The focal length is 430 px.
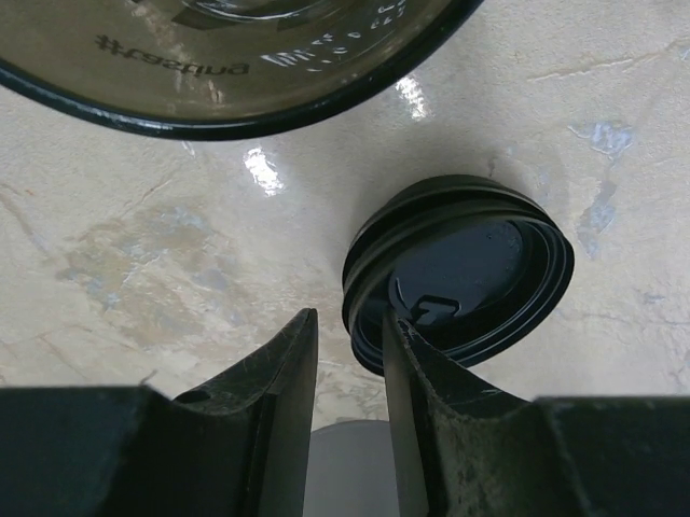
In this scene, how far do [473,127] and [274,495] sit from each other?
0.139 m

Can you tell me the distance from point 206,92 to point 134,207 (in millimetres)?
126

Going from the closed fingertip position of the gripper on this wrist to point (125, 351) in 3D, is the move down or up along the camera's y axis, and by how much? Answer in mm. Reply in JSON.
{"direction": "down", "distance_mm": 28}

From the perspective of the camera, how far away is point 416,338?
0.111 m

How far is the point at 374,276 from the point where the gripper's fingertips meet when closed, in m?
0.017

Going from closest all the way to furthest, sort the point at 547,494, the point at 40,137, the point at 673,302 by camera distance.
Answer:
the point at 547,494 → the point at 40,137 → the point at 673,302

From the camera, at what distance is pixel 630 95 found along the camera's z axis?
15.5 centimetres

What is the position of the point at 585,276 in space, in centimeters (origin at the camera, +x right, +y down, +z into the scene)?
(11.6, 0.6, 21.1)

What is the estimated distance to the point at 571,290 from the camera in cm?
21.6

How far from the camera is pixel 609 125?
0.530 ft

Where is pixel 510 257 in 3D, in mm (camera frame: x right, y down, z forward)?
(67, -3, 182)

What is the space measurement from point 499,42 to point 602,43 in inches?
1.42

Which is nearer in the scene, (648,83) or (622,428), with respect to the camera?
(622,428)

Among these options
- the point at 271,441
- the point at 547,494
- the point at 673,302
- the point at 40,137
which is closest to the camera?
the point at 547,494

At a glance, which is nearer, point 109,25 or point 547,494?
point 547,494

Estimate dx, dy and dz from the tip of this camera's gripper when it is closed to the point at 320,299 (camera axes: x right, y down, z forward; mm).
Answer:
(-15, -1, 60)

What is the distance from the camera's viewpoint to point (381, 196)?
0.573 feet

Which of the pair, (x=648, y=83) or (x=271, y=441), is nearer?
(x=271, y=441)

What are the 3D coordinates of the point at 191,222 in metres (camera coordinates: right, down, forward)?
(-0.068, -0.018, 0.176)

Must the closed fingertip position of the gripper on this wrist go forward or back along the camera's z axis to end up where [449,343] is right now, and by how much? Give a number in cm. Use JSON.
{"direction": "forward", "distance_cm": 4.6}

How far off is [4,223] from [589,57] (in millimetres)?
232

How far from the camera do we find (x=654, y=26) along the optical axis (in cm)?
14.0

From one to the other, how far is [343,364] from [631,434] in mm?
216

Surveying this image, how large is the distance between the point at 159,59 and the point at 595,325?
0.806 feet

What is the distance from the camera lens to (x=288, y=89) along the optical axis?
61 mm

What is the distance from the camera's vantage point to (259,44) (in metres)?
0.078

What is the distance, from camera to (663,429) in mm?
32
